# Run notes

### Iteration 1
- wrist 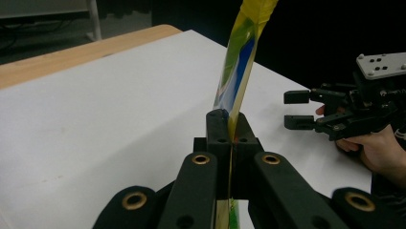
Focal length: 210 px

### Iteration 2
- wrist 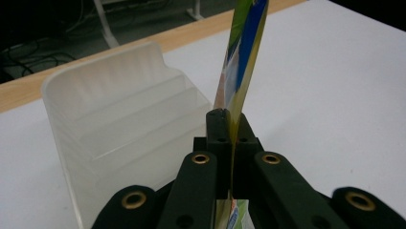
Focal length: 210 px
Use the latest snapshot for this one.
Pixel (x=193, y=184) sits 6.0 centimeters from the camera.
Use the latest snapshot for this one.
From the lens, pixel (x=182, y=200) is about 5.5 centimeters away.
